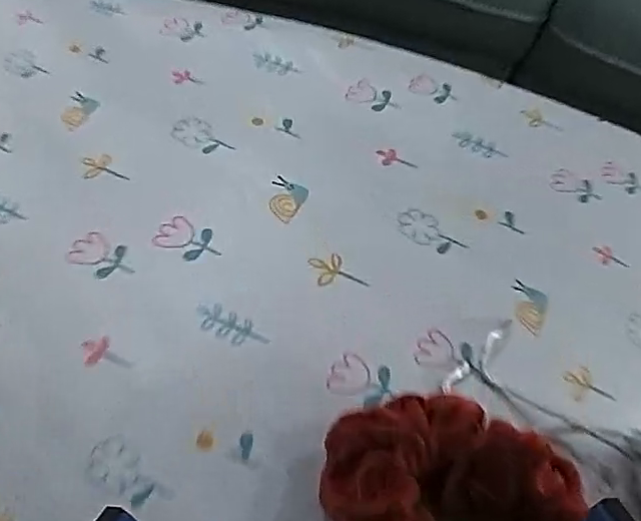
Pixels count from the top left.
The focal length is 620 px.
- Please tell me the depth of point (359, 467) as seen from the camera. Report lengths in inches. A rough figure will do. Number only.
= 6
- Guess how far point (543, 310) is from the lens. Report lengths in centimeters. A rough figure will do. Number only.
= 22
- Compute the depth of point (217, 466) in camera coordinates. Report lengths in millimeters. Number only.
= 168
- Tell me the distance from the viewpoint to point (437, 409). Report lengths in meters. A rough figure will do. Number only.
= 0.17
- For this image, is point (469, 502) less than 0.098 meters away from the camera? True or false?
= false
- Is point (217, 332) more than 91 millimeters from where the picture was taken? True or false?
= true
